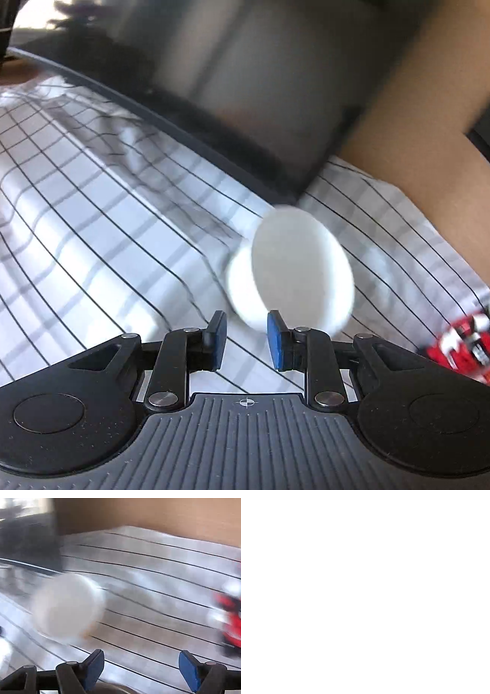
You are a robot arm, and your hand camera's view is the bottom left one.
> From where this photo was taken, how far away is the brown wall seen at (164, 504)? [millimeters] Return JSON.
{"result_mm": 329}
> What's the as-the-crow-flies distance from the brown wall seen at (164, 504) to the spot at (157, 690)? [millimeters] Return JSON.
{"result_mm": 327}
> Is the spot at (228, 516) further back in the scene than the spot at (20, 504)? Return JSON.
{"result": false}
> Depth to the spot at (228, 593), please. [millimeters] Return JSON.
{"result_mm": 252}
> What distance separates the spot at (157, 690) from the camera? [millimeters] Return JSON.
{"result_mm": 293}
> From this vantage point, how far off is the spot at (164, 562)? [millimeters] Return JSON.
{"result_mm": 396}
> Calculate the distance from the spot at (21, 590) to the spot at (20, 504). [millimeters] Return JSON.
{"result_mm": 260}
